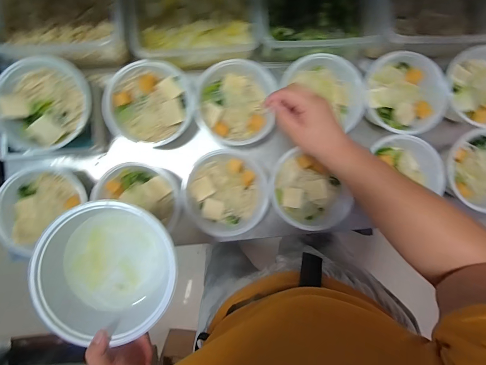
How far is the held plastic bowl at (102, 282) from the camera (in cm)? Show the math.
Opposite edges: (27, 273), (177, 273)
Actual size ≈ 21.2 cm
Size in the image = 177 − 27 = 150 px
Focal length ≈ 280 px
Distance from the camera = focal length × actual size ÷ size in the image = 280 × 21.2 ÷ 150 = 39.6 cm
